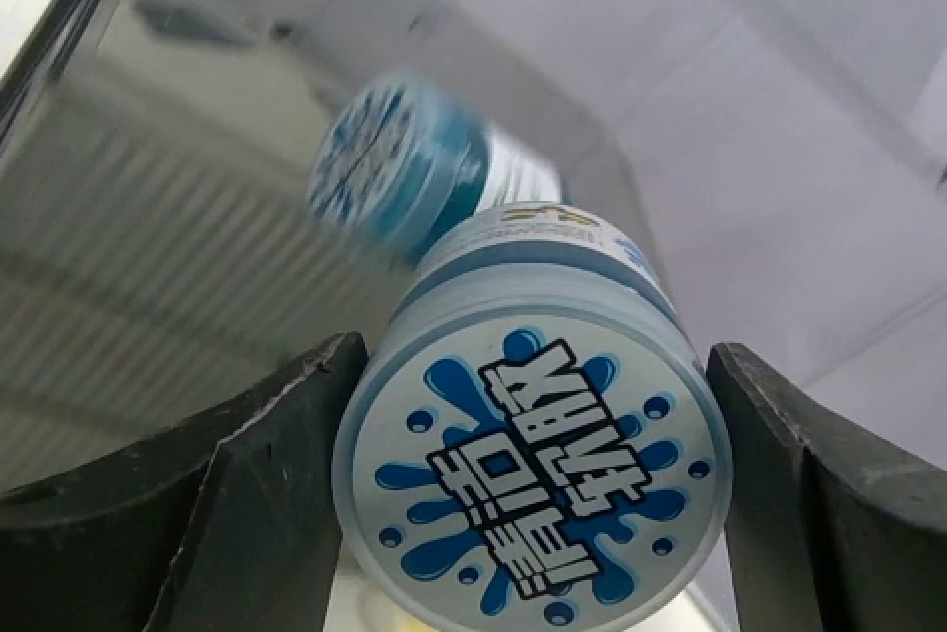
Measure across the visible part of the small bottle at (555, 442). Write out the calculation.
Physical size: about 6.1 cm
Endpoints: (377, 353), (723, 526)
Size in the image = sqrt((723 - 377)^2 + (526 - 353)^2) = 387 px
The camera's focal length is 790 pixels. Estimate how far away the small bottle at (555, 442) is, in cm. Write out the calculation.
Depth = focal length * physical size / size in the image = 790 * 6.1 / 387 = 12.5 cm
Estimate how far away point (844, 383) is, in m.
0.53
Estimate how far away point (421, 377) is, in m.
0.12
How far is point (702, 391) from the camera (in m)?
0.12
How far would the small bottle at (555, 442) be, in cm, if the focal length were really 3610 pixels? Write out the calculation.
Depth = focal length * physical size / size in the image = 3610 * 6.1 / 387 = 56.9 cm
